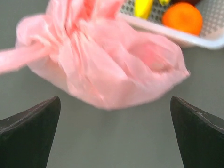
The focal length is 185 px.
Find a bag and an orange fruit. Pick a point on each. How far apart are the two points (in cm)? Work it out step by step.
Bag: at (110, 64), depth ≈ 21.1 cm
Orange fruit: at (182, 17), depth ≈ 33.2 cm
Gap in the image plane ≈ 15.5 cm
Depth gap = 33.2 - 21.1 = 12.1 cm
Total distance = √(gap in the image plane² + depth gap²) = √(15.5² + 12.1²) = 19.7 cm
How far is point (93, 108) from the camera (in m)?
0.35
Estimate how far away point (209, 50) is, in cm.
38.5
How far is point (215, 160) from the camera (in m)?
0.08
